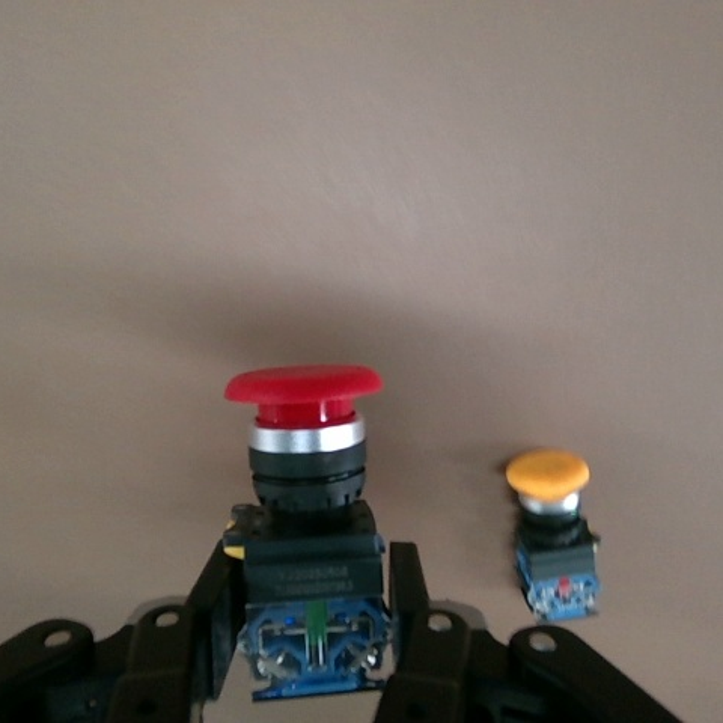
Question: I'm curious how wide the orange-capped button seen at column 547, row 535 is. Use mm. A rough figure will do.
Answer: Approx. 38 mm

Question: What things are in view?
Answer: Red push button, yellow push button, black gripper fingers

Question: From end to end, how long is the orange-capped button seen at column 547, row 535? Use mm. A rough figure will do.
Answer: Approx. 86 mm

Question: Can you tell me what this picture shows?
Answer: A black gripper is around a red mushroom-style push button, with a smaller-looking yellow one off to the right on a plain beige surface.

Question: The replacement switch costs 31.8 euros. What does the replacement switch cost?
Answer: The replacement switch costs 31.8 euros.

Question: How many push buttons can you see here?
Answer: There are two push buttons.

